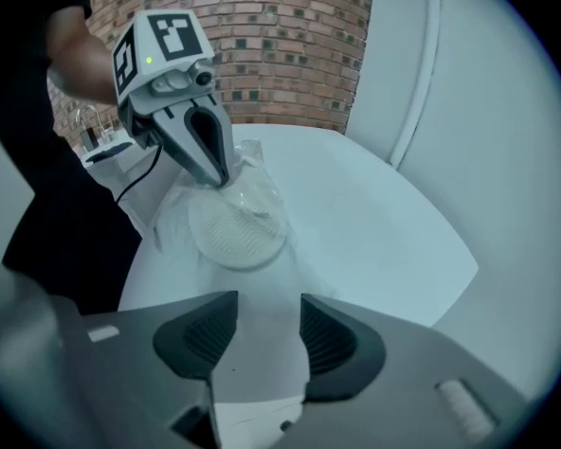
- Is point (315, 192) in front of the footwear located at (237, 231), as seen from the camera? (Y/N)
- N
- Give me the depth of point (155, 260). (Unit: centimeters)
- It's 12.1 cm away.
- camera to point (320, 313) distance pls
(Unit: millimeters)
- Its depth is about 70 mm.
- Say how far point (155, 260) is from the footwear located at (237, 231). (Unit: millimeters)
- Best guess: 99 mm.
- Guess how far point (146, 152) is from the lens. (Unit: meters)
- Looks like 0.306 m.
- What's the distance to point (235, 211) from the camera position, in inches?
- Looks like 5.8 in.
